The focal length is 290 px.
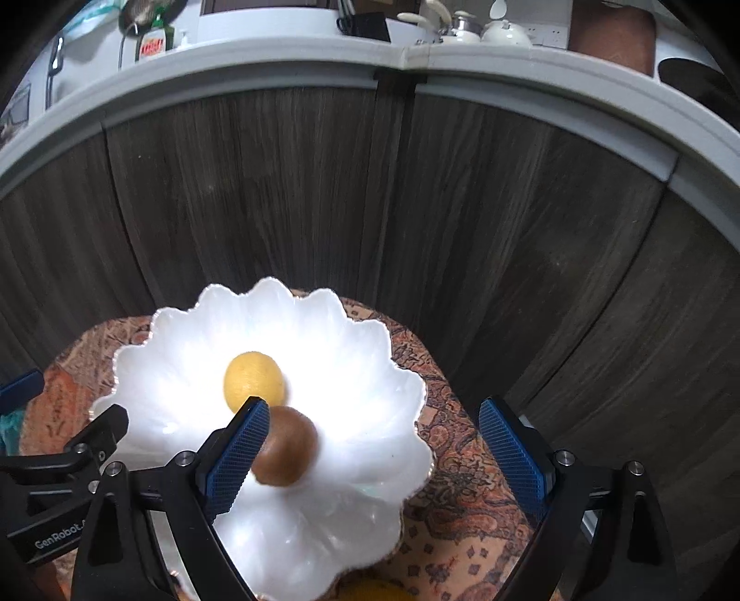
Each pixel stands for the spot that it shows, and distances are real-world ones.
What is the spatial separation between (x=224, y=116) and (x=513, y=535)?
22.10 inches

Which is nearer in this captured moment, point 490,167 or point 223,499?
point 223,499

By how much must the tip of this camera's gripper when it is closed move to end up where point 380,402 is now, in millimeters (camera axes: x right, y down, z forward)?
(4, 33, 99)

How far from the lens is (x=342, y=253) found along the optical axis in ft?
1.698

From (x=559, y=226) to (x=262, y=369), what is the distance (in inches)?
11.49

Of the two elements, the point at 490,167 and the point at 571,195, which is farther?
the point at 490,167

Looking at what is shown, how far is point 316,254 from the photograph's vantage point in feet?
1.612

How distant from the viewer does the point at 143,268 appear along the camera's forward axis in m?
0.340

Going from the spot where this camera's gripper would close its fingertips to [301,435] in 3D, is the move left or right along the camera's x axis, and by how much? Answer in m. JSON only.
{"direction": "left", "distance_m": 0.053}

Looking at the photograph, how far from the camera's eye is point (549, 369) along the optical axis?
0.263 meters

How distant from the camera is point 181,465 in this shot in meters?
0.061

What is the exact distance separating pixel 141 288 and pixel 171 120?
27.4cm

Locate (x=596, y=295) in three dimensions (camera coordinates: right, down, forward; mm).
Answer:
(197, -20, 196)

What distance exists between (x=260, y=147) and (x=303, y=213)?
0.133 m

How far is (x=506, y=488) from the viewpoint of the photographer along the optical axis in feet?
0.689

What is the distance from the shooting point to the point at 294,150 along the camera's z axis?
0.347 meters

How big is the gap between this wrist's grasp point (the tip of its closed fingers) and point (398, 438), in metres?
0.093

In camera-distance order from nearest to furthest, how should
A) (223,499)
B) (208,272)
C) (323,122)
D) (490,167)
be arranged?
(223,499)
(490,167)
(323,122)
(208,272)

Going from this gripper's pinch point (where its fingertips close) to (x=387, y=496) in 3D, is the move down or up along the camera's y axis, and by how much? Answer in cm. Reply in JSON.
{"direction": "down", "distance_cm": 8.8}

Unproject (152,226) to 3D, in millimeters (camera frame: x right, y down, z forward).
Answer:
(-326, -135, 309)

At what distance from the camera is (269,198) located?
1.249 feet

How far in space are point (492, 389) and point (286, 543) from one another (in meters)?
0.308

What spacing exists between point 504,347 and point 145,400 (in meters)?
0.395

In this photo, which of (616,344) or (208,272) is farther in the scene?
(208,272)

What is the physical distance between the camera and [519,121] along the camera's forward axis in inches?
8.05

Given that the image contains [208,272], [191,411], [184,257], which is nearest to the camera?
[191,411]

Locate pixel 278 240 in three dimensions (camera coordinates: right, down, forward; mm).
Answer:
(-157, -128, 438)
